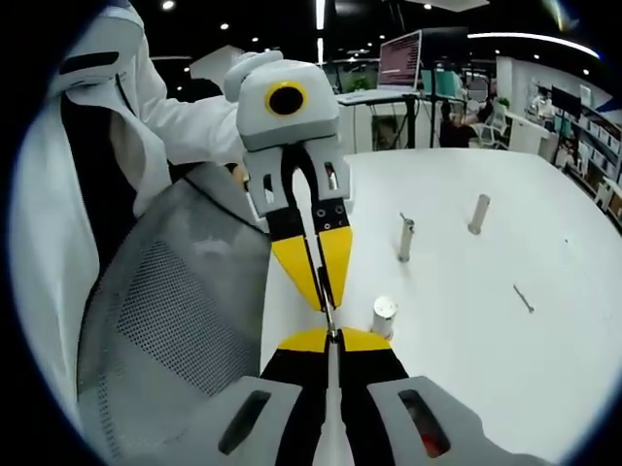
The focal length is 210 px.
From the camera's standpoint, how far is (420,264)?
0.25 m

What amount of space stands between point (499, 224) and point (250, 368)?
0.45m

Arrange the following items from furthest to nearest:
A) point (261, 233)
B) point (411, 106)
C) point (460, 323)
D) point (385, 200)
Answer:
1. point (411, 106)
2. point (385, 200)
3. point (261, 233)
4. point (460, 323)

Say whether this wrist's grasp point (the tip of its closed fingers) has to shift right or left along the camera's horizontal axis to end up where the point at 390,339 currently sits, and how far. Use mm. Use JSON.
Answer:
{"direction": "right", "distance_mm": 64}

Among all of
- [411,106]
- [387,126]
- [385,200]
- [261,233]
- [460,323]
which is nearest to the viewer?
[460,323]

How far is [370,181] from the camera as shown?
43.7 centimetres

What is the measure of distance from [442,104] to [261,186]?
241.3cm

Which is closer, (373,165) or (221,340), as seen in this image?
(221,340)

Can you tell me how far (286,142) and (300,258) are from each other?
9.1 centimetres

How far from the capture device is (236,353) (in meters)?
0.20

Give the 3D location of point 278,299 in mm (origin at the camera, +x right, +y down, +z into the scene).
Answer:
(-57, 78, 248)

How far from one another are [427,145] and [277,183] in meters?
2.19

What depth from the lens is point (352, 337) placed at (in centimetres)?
9.7

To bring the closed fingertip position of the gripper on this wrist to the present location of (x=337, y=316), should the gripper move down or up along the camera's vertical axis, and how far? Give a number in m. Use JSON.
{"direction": "down", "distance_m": 0.026}

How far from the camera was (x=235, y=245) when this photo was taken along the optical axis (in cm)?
28.8

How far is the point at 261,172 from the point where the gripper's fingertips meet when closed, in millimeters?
121

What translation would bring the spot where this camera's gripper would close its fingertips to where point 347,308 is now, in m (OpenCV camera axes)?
(0.023, 0.019, 0.099)

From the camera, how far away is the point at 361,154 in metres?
0.57

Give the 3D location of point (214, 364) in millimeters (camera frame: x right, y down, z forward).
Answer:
(-122, 141, 174)

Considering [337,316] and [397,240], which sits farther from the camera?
[397,240]

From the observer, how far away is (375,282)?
244mm

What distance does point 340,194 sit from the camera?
0.14 metres

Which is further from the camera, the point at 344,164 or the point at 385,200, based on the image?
the point at 385,200

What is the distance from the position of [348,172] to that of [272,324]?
18.5 cm

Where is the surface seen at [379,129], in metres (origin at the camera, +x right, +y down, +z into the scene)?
(0.597, -1.161, 1.945)

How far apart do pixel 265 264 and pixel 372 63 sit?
18.124ft

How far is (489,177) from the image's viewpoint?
1.304 feet
